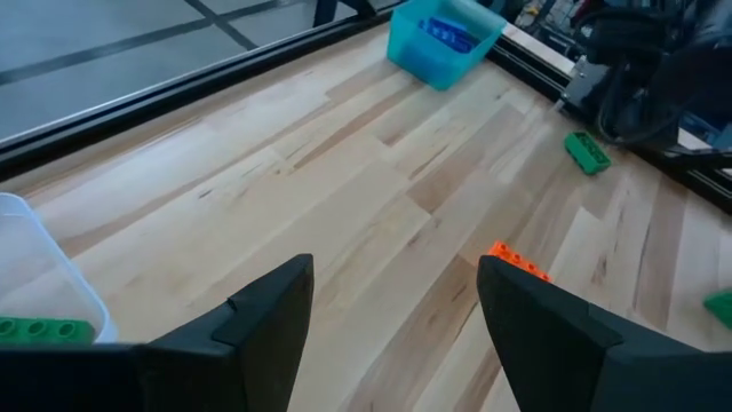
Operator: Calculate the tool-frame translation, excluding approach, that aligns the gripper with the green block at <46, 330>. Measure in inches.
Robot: 8.3 in left, 3.6 in down
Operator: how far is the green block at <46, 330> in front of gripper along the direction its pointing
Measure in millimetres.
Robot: Around 90 mm
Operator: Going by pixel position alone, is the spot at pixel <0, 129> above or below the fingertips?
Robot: Above
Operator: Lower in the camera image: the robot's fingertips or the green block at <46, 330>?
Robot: The green block at <46, 330>
